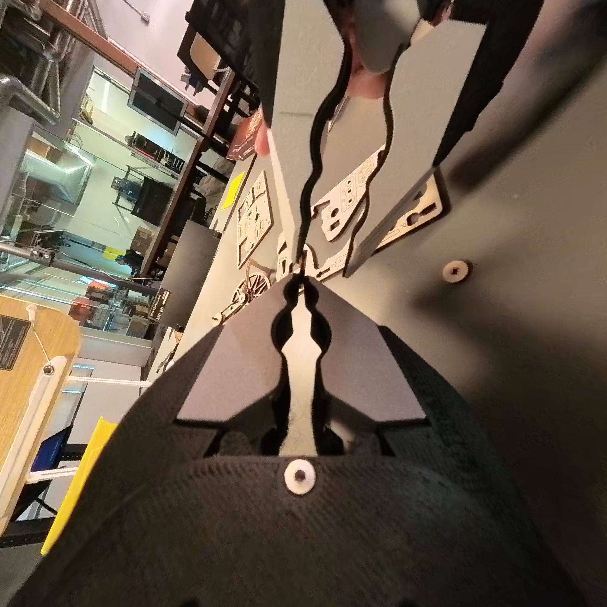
Of the point at (43,208) and the wooden part sheet at (335,220), the shallower in depth is the wooden part sheet at (335,220).
Depth-wise, of the black box at (187,263) and the point at (391,121), the nearer is the point at (391,121).
The loose wooden washer at (455,271) sits 12.5 cm from the camera.
The estimated distance from the loose wooden washer at (455,271) to the wooden part sheet at (335,220) is 11.5 cm.
The point at (1,188) appears at a camera distance of 342.4 cm.
The point at (49,227) has a depth from the camera of 488.0 cm.
From the viewpoint of this photo, the point at (407,158) is 10.4 cm away.
